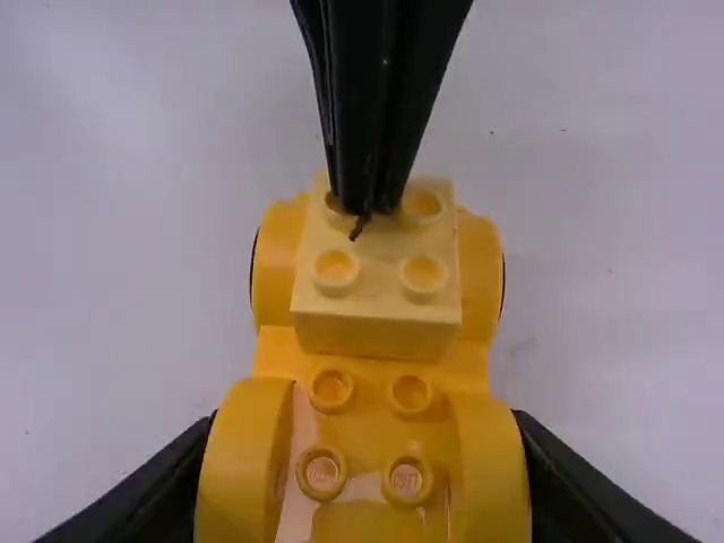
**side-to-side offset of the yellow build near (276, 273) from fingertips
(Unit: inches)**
left by 0.8 in

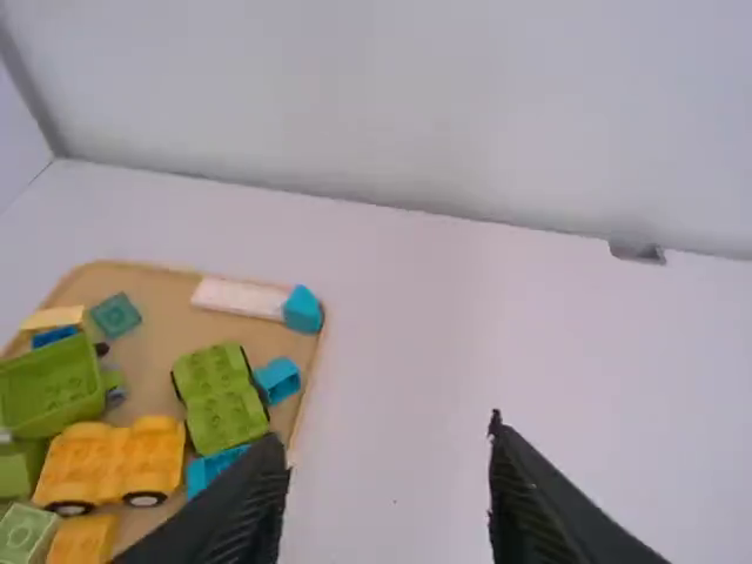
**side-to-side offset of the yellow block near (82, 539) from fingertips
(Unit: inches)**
left by 7.9 in

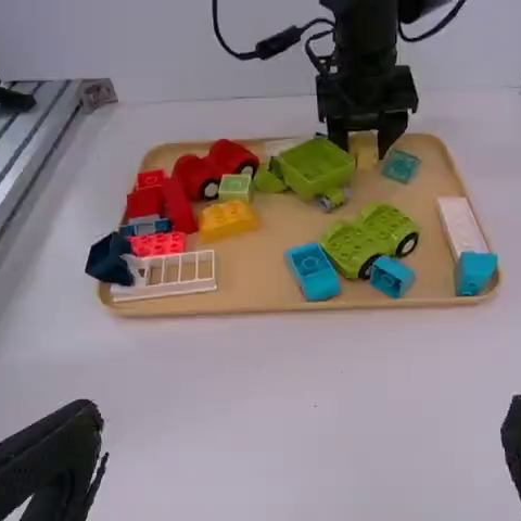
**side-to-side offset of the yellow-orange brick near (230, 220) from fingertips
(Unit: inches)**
left by 3.0 in

